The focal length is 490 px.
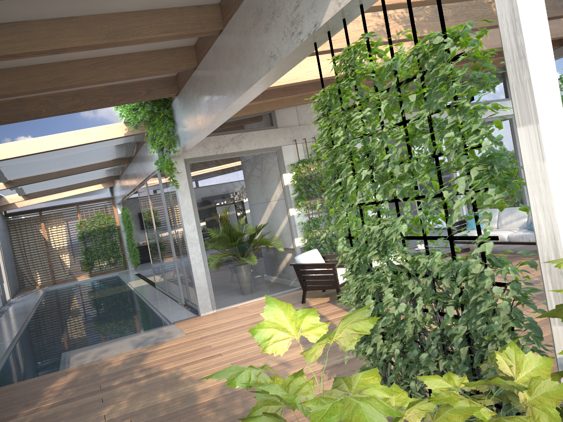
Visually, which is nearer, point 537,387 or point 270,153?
point 537,387

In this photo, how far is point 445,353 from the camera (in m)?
2.69

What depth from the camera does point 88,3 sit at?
407 centimetres

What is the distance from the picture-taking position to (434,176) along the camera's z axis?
2.44 metres

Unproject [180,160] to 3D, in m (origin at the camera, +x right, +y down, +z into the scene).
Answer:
(-1.70, -0.85, 8.20)

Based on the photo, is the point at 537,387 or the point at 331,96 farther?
the point at 331,96

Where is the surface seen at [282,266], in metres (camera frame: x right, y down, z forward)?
(0.01, 1.00, 8.87)

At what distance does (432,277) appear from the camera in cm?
268

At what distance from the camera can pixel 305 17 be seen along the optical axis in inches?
127

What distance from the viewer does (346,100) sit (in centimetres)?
315

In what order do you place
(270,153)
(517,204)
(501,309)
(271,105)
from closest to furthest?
(501,309) < (271,105) < (270,153) < (517,204)

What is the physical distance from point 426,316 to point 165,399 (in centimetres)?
295

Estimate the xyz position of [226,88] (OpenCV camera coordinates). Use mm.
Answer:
(-561, -1247, 4948)

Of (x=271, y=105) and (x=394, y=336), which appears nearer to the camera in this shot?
(x=394, y=336)

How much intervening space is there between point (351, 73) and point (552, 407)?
2240mm

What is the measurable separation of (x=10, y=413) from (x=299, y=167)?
5707mm

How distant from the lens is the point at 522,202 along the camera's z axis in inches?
442

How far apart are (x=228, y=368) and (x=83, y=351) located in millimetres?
7143

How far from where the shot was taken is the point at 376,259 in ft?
9.78

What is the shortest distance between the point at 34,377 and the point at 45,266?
14.8m

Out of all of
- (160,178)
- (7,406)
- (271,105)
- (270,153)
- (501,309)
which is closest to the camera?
(501,309)

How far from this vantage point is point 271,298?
1.00 m

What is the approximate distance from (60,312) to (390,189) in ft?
37.6
